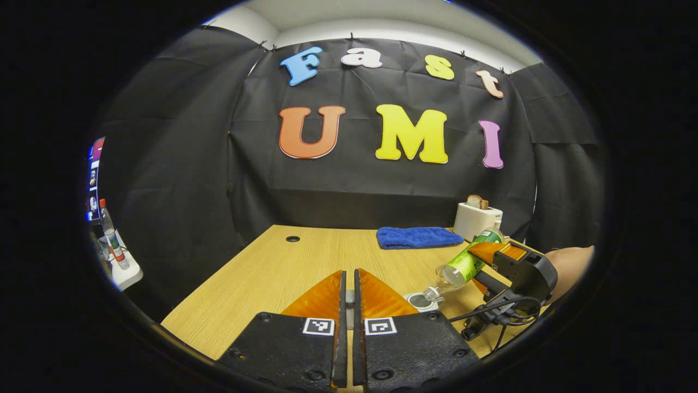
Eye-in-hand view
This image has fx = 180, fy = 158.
Operator: Please verify whether the lens is less than 20 centimetres from the white toaster at (x=477, y=218).
[a] Yes
[b] No
Robot: [b]
Operator: Depth comparison between the folded blue towel at (x=417, y=237) and the wooden table at (x=262, y=273): which is farther?
[a] the folded blue towel
[b] the wooden table
Robot: [a]
Operator: Does the spot at pixel (x=299, y=164) fall at a range of less than 40 centimetres from the camera?
[a] Yes
[b] No
Robot: [b]
Operator: Which is nearer to the camera, would you say: the spot at pixel (x=274, y=246) or the spot at pixel (x=247, y=158)?
[a] the spot at pixel (x=274, y=246)
[b] the spot at pixel (x=247, y=158)
Robot: [a]
Operator: Need depth of the spot at pixel (x=270, y=146) from the camera.
[a] 107.8 centimetres
[b] 70.4 centimetres
Robot: [b]
Operator: How far away does the spot at pixel (x=354, y=103) sit from the point where this was shot?
[a] 33.3 centimetres
[b] 48.3 centimetres
[c] 23.0 centimetres
[d] 70.1 centimetres
Robot: [d]
